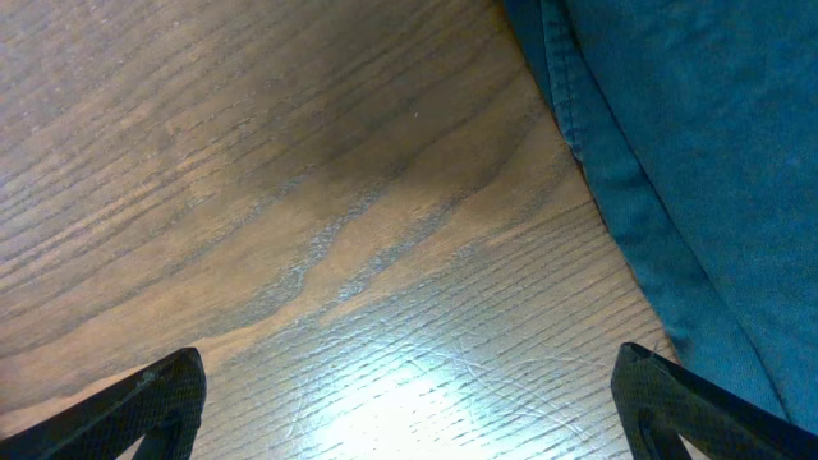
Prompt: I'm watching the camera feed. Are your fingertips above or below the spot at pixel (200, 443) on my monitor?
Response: above

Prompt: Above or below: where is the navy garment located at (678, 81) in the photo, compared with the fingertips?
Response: above

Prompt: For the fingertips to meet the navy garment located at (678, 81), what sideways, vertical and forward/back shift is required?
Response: 10.1 centimeters right, 5.7 centimeters up and 9.2 centimeters forward

